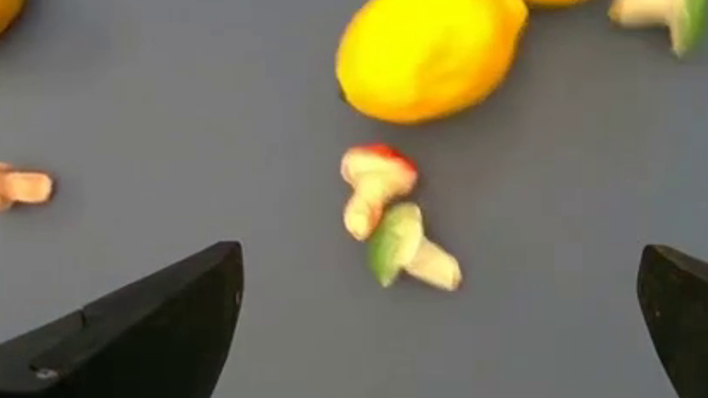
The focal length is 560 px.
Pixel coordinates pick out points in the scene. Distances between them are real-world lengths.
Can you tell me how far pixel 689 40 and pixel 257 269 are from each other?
190 millimetres

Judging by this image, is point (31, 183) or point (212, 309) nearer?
point (212, 309)

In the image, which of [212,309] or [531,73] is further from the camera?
[531,73]

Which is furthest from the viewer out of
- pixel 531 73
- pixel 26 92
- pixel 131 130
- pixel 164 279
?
pixel 26 92

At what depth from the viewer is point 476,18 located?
18.3 cm

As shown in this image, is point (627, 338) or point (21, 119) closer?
point (627, 338)

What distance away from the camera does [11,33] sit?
1.071 ft

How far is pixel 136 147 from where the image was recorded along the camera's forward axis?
281 millimetres

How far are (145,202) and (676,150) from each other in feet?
0.755

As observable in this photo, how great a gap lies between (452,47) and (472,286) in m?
0.089

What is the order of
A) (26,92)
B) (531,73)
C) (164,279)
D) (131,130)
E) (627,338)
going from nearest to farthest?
(164,279), (627,338), (531,73), (131,130), (26,92)

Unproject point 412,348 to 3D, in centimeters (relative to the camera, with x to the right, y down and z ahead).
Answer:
(2.3, 5.7, 21.5)

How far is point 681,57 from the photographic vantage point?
0.642ft

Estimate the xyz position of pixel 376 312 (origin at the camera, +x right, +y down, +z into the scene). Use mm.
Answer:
(9, 45, 223)

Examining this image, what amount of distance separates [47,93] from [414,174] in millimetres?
216

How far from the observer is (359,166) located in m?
0.217

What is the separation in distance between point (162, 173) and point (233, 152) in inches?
1.53

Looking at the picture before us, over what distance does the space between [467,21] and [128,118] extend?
7.21 inches

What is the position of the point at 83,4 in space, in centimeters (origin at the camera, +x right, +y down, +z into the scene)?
(-14.8, -10.7, 31.1)

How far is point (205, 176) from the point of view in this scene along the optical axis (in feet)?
0.864

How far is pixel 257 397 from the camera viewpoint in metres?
0.236

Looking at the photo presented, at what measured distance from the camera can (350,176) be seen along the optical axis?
0.221 m

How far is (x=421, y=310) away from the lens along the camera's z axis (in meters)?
0.217
